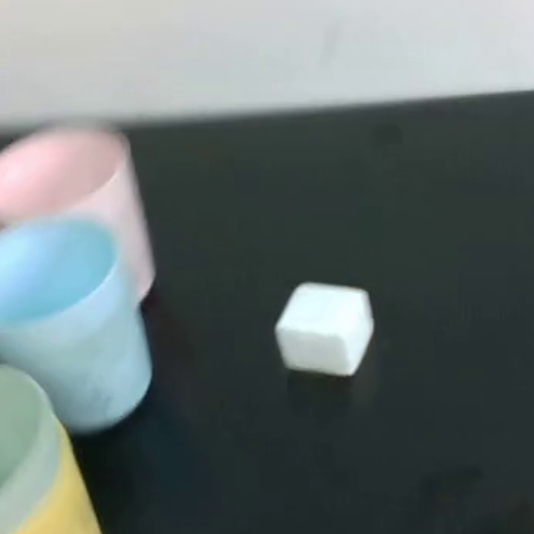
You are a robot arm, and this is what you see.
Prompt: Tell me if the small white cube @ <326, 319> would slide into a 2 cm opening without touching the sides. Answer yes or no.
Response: No

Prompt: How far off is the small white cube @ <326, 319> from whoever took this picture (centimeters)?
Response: The small white cube @ <326, 319> sits about 43.6 cm away.

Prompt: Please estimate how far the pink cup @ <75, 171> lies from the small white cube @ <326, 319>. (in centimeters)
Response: Looks like 16.5 cm.

